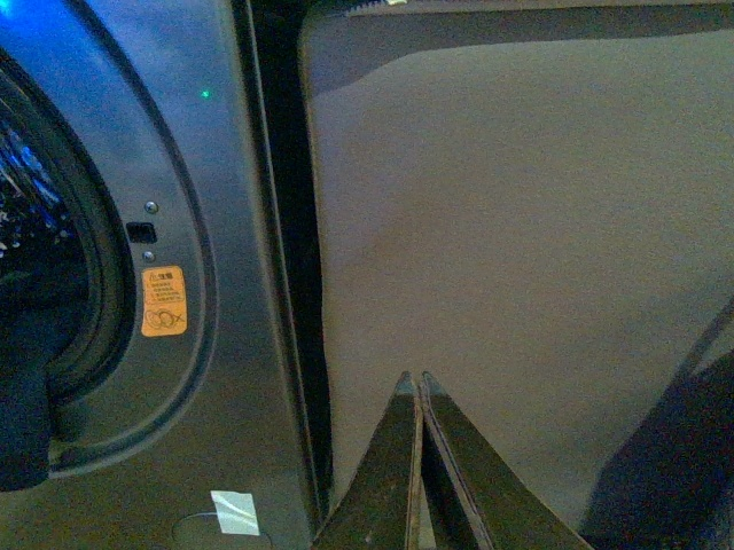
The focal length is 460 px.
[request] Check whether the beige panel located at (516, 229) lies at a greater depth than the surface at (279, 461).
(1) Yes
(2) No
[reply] 2
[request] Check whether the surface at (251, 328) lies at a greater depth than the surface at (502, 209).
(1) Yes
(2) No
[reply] 1
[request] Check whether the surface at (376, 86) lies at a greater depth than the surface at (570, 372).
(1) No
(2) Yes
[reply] 1
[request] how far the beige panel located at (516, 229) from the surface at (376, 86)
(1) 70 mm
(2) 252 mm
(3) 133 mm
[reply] 3
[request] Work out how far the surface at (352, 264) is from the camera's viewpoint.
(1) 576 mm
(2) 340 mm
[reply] 2
